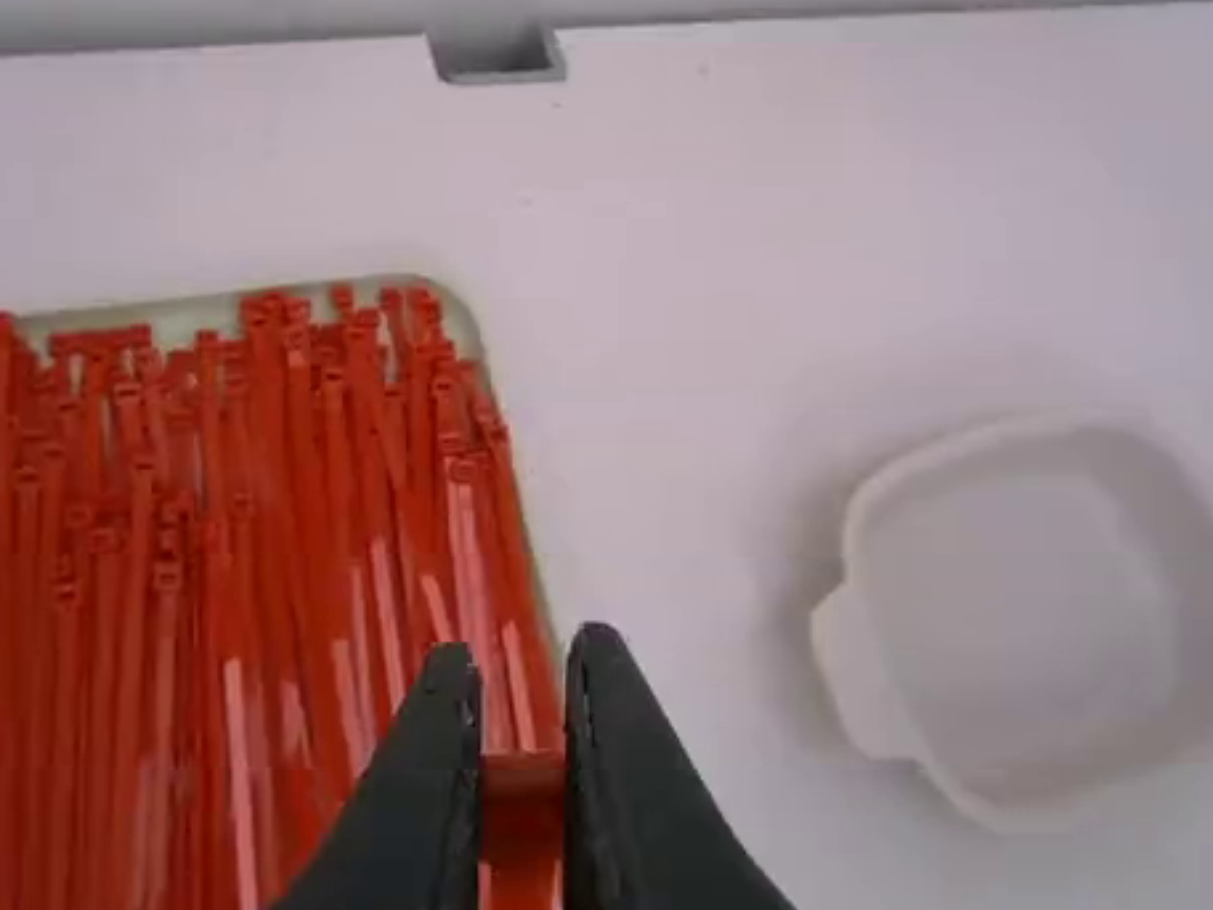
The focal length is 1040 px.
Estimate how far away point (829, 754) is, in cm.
39.8
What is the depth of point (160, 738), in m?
0.335
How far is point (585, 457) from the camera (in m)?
0.427
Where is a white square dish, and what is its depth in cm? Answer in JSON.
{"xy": [858, 582], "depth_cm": 38.7}
